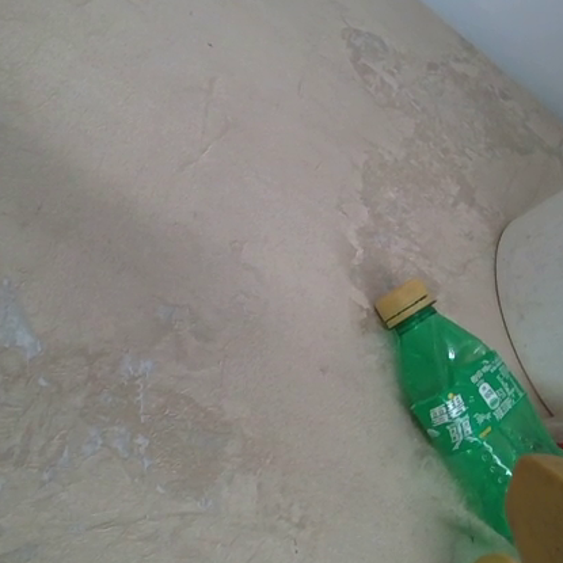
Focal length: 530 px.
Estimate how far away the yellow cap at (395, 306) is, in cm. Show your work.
Physical size ≈ 3.0 cm
Endpoints: (380, 316), (425, 288)
Size in pixels = √((425 − 380)² + (316 − 288)²) = 53 px
Depth = focal length × physical size ÷ size in pixels = 530 × 3.0 ÷ 53 = 30.0 cm
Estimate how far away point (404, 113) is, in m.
0.430
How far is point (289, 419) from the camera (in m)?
0.262
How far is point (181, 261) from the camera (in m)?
0.265
